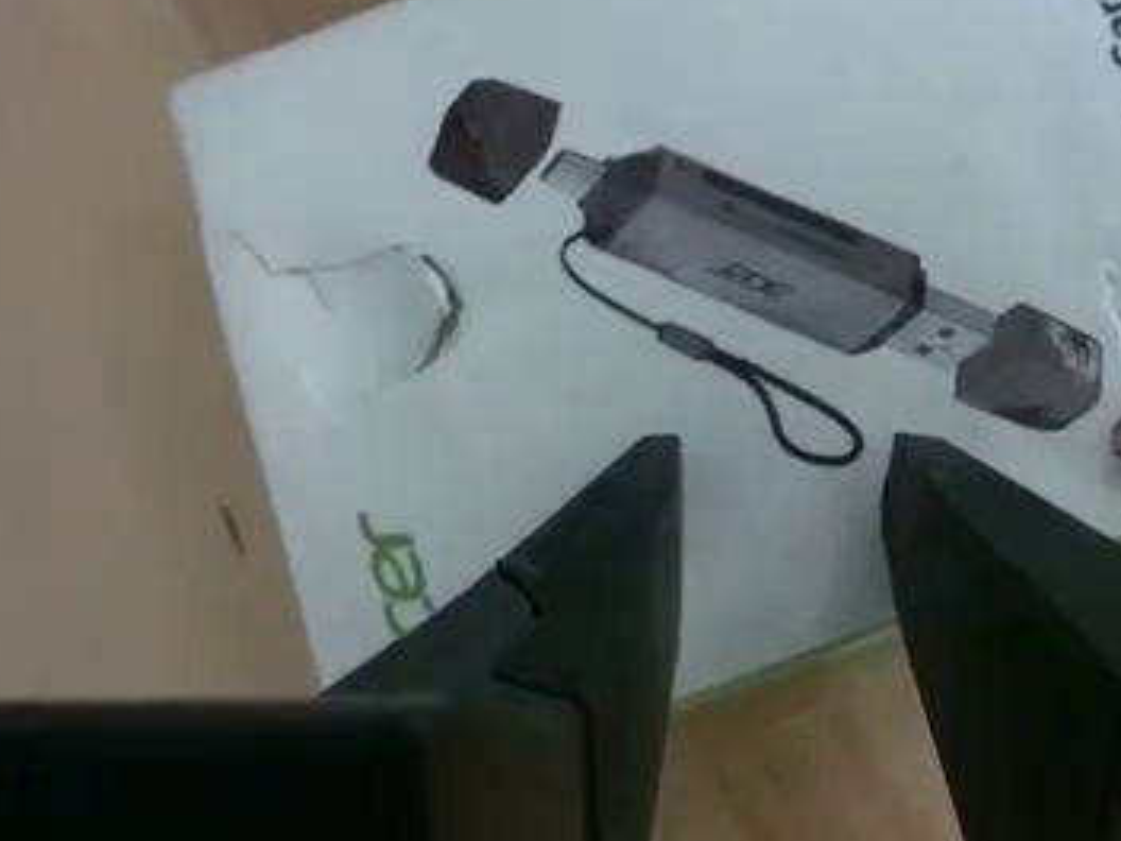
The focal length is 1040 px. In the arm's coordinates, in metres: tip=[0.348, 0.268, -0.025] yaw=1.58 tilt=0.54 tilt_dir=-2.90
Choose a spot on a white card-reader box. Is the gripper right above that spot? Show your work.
White card-reader box: pixel (778, 164)
Where the gripper would land: (806, 495)
Gap right in the image ≈ -0.003 m
Gap up in the image ≈ 0.036 m
Image right, in the arm's axes = (cos(yaw), sin(yaw)) = (cos(1.58), sin(1.58)) = (-0.009, 1.000)
Image up, in the arm's axes = (-sin(yaw), cos(yaw)) = (-1.000, -0.009)
Move = gap right × image right + gap up × image up = -0.003 × (-0.009, 1.000) + 0.036 × (-1.000, -0.009) = (-0.036, -0.003) m
New position = tip + move = (0.348, 0.268) + (-0.036, -0.003) = (0.312, 0.265) m
Length of the move = √((-0.036)² + (-0.003)²) = 0.036 m
Lined up (within 0.02 m)? 0.036 ≥ 0.02, so no
